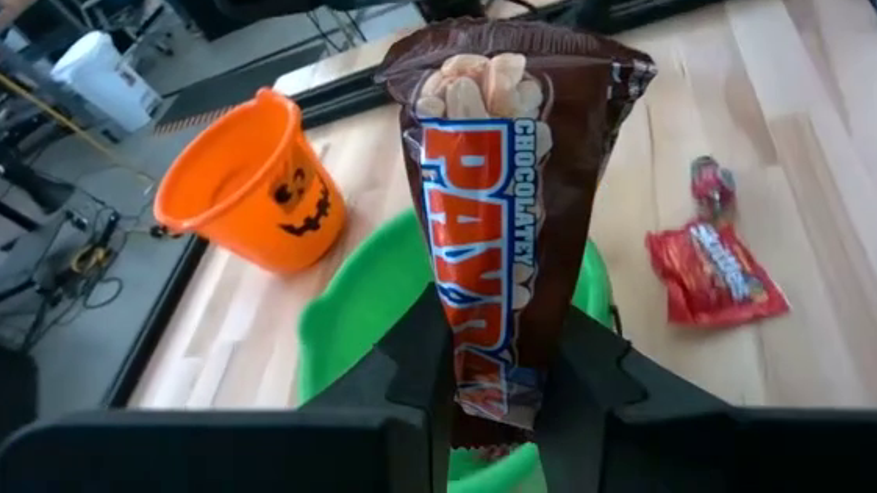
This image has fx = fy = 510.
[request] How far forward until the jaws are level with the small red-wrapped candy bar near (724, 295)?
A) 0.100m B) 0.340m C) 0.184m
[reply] C
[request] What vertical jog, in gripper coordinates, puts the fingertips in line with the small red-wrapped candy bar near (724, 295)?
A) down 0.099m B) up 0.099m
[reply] A
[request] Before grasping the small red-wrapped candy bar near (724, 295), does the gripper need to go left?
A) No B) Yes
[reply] A
